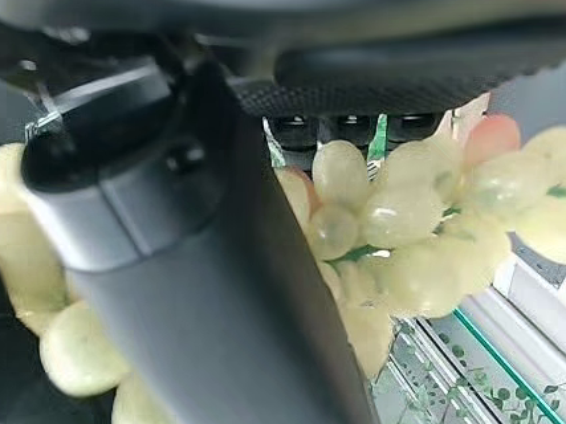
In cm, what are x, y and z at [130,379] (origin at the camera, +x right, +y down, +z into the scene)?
(-3.3, 3.7, 8.7)

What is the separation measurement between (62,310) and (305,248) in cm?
6.0

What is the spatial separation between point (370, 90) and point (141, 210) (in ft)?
0.142

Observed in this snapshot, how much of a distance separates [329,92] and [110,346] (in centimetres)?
6.9

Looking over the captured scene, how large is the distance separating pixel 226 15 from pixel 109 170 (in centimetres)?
2.4

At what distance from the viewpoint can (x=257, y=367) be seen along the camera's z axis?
66mm

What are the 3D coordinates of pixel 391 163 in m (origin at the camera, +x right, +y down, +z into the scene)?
(0.030, -0.013, 0.108)

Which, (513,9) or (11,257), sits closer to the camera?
(513,9)

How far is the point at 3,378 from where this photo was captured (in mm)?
89

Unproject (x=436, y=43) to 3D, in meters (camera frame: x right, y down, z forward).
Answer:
(0.020, -0.022, 0.053)

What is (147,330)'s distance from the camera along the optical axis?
61mm

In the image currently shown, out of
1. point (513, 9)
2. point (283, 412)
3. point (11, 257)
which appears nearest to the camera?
point (513, 9)

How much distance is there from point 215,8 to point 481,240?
0.084 m

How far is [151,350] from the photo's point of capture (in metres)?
0.063

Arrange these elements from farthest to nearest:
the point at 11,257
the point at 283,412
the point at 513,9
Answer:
1. the point at 11,257
2. the point at 283,412
3. the point at 513,9

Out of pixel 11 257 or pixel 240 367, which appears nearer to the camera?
pixel 240 367

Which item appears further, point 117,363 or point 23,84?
point 117,363

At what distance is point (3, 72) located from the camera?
2.06 inches

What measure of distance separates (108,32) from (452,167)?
8.6 cm

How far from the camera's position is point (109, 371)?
0.085 meters

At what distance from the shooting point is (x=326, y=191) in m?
0.114

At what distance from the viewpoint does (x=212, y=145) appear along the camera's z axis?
56mm

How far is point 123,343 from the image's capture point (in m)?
0.065
